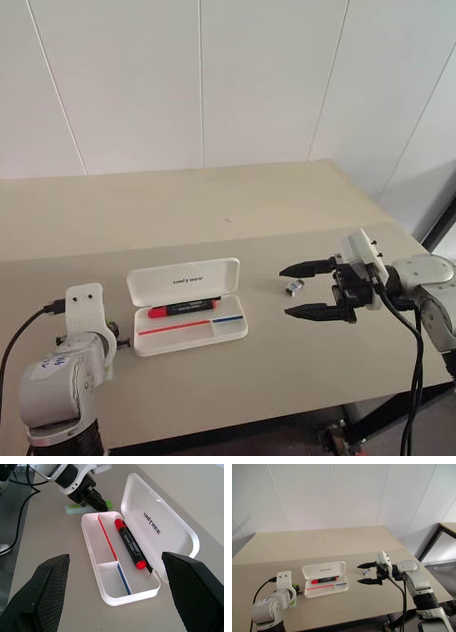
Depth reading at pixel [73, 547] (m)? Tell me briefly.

It's about 0.302 m away.

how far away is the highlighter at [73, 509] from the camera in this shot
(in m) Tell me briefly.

The depth is 0.370 m.

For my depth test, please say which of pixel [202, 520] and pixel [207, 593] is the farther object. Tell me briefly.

Pixel [202, 520] sits farther back.

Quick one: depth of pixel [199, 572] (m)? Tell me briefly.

About 0.072 m.

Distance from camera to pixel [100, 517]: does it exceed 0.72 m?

No

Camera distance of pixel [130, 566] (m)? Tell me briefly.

Close to 0.284 m.

